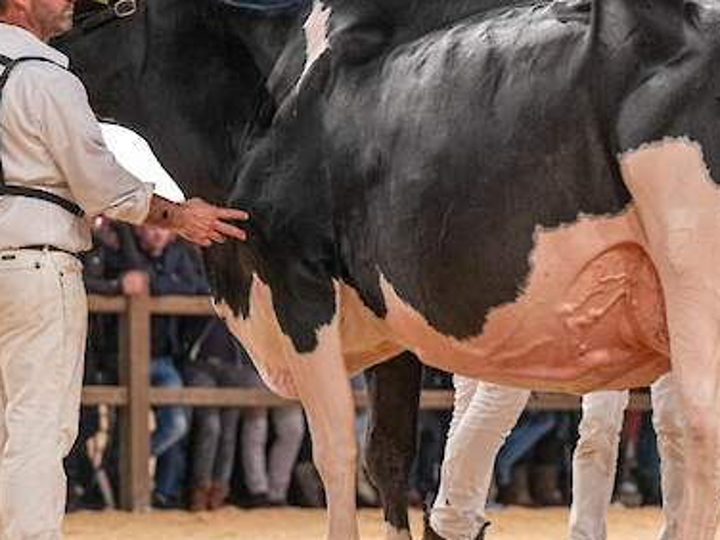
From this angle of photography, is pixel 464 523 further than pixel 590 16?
Yes

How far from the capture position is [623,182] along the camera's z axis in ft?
24.3

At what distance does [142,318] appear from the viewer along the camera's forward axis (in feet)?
49.2

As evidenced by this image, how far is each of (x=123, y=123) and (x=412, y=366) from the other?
1426mm

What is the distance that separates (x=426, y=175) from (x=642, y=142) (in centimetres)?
83

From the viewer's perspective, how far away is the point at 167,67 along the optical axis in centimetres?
890

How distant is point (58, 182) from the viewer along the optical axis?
25.9 ft

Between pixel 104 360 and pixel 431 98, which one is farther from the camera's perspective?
pixel 104 360

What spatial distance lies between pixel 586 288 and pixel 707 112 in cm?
71

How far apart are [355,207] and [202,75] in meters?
1.05

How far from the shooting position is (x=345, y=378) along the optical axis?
8295 millimetres

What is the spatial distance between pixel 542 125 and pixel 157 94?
1.87 m

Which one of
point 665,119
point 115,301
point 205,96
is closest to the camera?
point 665,119

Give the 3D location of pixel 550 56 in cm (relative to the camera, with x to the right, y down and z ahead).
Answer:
(61, -68, 766)

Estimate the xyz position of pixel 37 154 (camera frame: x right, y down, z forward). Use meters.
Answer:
(-1.04, -0.38, 7.87)

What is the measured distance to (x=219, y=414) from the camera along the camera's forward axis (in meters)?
15.4

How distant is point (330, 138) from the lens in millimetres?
8237

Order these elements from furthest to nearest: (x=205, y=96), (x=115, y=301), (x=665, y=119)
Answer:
(x=115, y=301) > (x=205, y=96) > (x=665, y=119)

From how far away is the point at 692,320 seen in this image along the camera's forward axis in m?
7.33

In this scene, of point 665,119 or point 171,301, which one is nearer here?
point 665,119

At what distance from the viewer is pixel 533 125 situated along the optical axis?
25.0ft

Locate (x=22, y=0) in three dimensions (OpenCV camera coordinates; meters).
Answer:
(-1.13, -0.90, 8.14)

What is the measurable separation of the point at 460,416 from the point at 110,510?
649 cm
